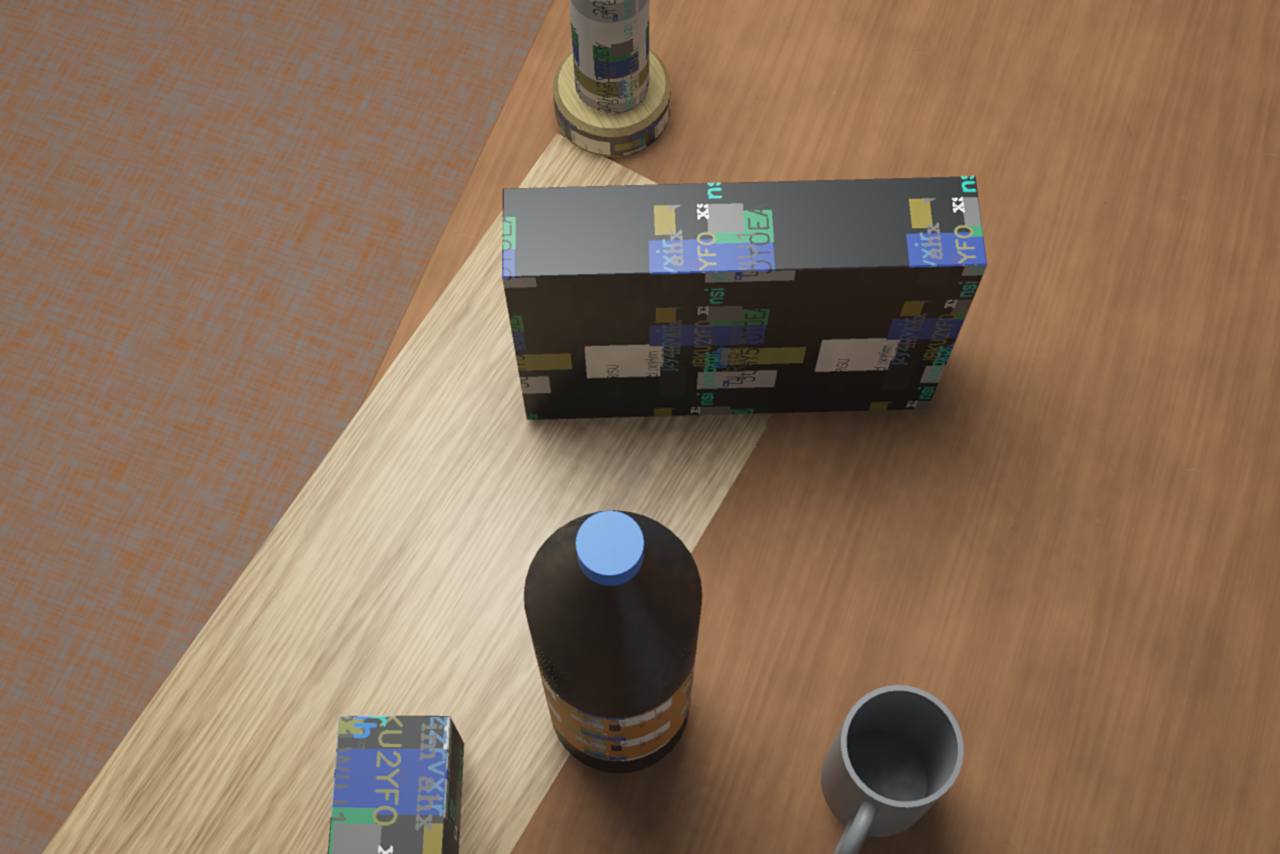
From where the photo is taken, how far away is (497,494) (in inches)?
40.97

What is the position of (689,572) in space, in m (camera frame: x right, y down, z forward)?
(0.024, 0.071, 0.765)

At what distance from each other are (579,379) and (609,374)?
0.80 inches

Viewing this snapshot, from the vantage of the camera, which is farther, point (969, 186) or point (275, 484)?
point (275, 484)

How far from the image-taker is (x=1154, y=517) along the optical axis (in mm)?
1034

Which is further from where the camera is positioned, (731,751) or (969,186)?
(731,751)

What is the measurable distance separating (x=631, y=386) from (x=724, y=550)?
0.123 metres

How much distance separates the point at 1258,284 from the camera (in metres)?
1.102

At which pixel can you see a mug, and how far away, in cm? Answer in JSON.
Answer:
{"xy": [891, 762], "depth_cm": 96.8}

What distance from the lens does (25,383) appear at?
2.042 metres

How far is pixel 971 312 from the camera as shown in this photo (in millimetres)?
1094

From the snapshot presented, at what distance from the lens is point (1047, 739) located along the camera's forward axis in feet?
3.206

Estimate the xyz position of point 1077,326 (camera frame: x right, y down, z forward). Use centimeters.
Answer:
(30.3, -7.0, 108.9)

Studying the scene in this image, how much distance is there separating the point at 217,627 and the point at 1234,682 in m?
0.646

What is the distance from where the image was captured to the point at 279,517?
1.969 meters

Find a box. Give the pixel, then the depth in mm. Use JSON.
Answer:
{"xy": [738, 294], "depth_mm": 903}

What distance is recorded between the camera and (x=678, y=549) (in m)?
0.768

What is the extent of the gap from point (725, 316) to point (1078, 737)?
34.4cm
